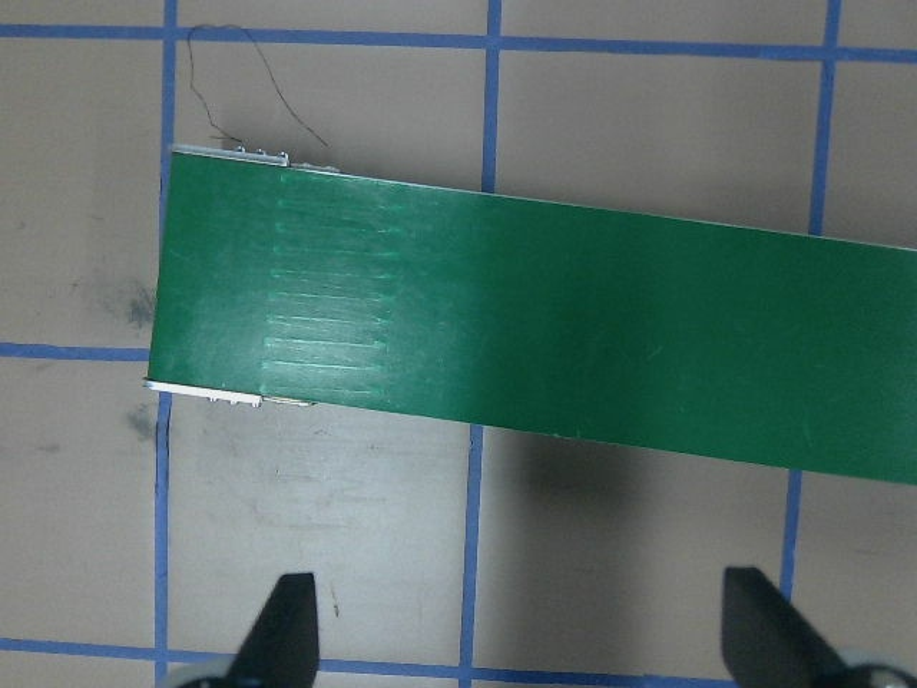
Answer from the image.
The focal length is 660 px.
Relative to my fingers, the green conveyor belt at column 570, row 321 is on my right.
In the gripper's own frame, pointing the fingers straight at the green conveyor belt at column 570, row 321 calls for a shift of 5.8 cm to the right and 4.5 cm up.
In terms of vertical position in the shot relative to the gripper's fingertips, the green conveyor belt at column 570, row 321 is further up.
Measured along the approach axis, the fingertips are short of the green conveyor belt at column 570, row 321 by 27.4 cm.
